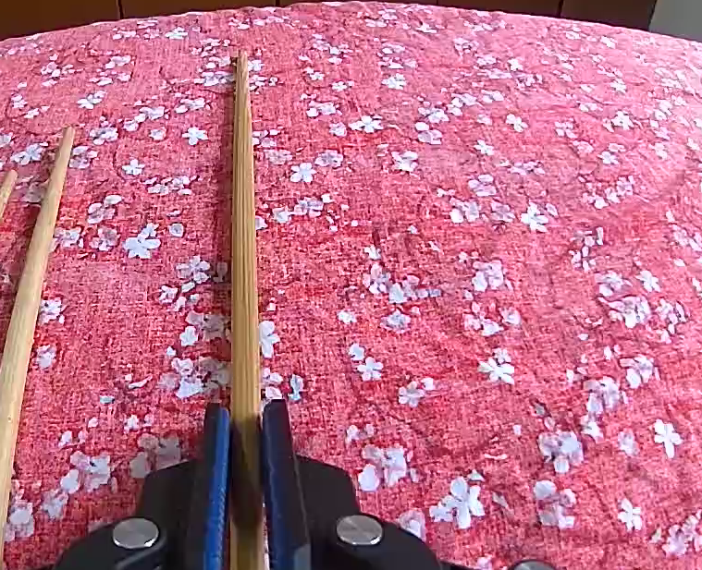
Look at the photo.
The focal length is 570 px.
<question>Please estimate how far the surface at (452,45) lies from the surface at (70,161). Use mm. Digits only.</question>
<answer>199</answer>
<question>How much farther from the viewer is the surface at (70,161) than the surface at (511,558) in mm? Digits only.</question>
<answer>73</answer>
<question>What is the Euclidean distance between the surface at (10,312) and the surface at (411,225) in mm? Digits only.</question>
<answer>128</answer>
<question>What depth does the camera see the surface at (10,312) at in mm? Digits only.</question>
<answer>145</answer>
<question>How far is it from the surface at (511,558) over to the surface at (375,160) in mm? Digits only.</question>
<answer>142</answer>
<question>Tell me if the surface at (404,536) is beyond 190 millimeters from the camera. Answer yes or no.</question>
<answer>No.</answer>
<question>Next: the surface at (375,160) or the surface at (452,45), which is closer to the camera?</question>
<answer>surface at (375,160)</answer>
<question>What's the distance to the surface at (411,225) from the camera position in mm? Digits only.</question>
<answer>185</answer>
